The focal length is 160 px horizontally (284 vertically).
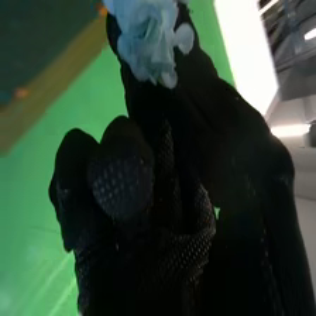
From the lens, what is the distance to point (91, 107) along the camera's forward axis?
672 millimetres

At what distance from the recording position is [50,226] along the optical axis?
59.8 centimetres

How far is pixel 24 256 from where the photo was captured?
56.7cm

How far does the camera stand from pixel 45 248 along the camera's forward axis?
23.23 inches

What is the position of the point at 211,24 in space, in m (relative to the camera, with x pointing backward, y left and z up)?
(-0.985, -0.319, 0.462)

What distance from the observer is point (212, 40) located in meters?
0.984

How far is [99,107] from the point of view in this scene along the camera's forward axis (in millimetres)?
686

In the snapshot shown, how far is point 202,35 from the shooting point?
3.120ft

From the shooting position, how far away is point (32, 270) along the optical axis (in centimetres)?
57.7

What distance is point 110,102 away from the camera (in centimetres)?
70.6

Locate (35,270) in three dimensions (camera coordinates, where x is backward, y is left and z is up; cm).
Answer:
(-57.9, 45.3, -23.4)

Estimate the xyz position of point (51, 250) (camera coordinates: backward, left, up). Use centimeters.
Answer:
(-59.7, 40.8, -19.9)
